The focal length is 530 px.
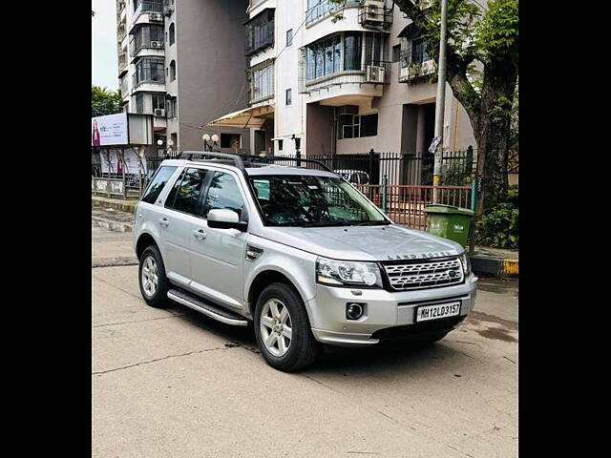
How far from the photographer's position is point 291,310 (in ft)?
14.2

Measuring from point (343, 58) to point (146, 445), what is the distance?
23.9 m

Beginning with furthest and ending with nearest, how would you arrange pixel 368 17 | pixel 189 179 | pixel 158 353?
1. pixel 368 17
2. pixel 189 179
3. pixel 158 353

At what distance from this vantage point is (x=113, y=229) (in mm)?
15180

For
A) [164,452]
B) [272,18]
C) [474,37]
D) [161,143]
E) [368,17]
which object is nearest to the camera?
[164,452]

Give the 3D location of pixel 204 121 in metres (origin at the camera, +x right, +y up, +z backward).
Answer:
(-8.08, 8.61, -42.47)

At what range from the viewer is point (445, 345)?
5320mm

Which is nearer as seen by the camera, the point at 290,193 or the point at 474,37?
the point at 290,193

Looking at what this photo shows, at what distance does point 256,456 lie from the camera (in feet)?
10.3

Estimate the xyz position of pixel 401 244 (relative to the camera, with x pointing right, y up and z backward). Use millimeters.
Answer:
(827, -136, -4562)

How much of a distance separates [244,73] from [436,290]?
41.6 m

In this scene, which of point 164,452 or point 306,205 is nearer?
point 164,452

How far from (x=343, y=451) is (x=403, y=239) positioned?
2.14 metres

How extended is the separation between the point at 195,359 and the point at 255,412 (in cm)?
124

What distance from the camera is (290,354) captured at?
436cm

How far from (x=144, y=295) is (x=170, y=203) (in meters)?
1.26

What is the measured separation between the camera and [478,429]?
3.55 metres

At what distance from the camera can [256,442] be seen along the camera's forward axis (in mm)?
3293

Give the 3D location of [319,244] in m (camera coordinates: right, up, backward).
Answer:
(0.11, -0.13, -4.35)

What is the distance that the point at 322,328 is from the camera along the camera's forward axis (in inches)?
164

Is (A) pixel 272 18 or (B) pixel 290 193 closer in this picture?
(B) pixel 290 193

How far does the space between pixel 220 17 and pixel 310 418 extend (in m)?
43.1

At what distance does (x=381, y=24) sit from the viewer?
79.8ft
